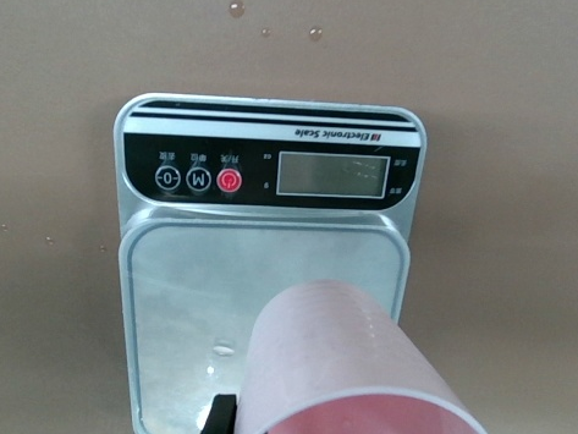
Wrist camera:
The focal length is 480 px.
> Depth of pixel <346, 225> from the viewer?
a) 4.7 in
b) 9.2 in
b) 9.2 in
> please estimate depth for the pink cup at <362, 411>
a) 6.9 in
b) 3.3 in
a) 6.9 in
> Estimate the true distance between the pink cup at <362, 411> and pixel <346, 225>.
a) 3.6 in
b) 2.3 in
a) 3.6 in
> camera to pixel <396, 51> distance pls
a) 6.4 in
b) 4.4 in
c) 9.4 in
c) 9.4 in
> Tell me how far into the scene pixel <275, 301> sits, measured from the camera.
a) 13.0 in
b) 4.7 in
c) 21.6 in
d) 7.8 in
d) 7.8 in
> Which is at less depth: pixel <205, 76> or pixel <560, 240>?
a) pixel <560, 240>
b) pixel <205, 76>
b) pixel <205, 76>
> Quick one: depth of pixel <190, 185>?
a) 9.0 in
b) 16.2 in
a) 9.0 in
